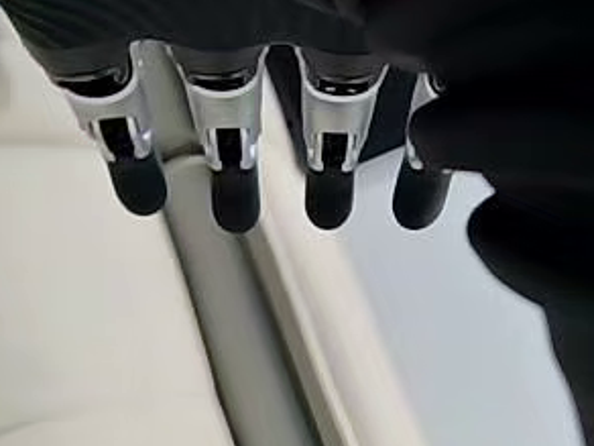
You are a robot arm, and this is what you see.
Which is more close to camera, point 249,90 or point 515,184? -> point 515,184
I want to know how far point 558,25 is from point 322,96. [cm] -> 10.6
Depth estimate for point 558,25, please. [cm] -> 5.7
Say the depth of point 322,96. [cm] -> 16.1
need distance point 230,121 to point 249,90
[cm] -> 1.1
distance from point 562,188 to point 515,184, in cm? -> 0.5
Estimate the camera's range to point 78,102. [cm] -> 14.8
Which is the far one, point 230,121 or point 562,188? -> point 230,121
